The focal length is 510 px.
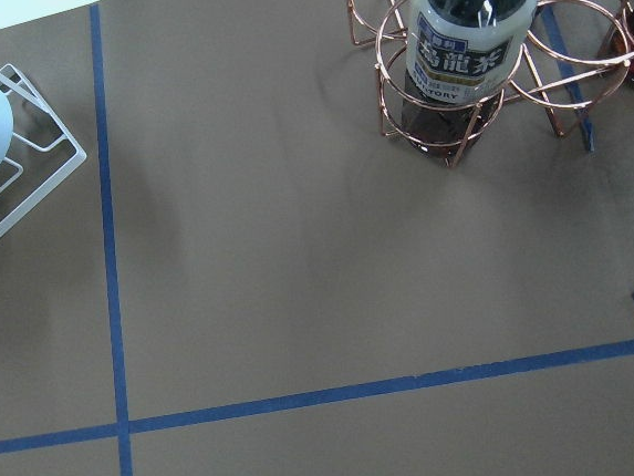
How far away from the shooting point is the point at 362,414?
38.7cm

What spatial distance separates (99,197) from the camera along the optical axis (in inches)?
18.10

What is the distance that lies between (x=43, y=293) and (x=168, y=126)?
185mm

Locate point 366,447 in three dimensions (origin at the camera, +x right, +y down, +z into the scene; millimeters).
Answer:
(37, 155, 383)

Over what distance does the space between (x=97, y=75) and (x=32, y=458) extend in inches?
13.59

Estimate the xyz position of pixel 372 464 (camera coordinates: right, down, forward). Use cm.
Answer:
(4.0, 16.6, 38.0)

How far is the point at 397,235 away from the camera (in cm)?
41.1

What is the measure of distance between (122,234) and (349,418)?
0.247m

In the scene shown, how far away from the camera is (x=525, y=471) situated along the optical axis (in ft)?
1.190

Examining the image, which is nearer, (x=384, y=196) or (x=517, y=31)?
(x=517, y=31)

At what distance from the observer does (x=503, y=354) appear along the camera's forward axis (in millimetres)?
381

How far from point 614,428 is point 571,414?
0.093 ft

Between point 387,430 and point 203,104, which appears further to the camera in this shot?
point 203,104

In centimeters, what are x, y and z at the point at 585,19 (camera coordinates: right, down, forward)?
(22.0, -17.9, 42.4)

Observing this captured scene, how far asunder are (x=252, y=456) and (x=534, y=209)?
0.940 ft

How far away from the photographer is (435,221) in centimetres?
40.8

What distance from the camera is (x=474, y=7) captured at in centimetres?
23.8

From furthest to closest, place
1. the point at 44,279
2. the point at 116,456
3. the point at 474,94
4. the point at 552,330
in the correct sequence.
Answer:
the point at 44,279, the point at 116,456, the point at 552,330, the point at 474,94

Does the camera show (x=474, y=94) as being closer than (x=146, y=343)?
Yes

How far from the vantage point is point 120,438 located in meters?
0.413

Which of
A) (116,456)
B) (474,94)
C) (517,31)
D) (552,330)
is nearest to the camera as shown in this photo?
(517,31)

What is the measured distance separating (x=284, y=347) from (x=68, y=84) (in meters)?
0.329

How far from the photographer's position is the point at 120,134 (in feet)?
1.542
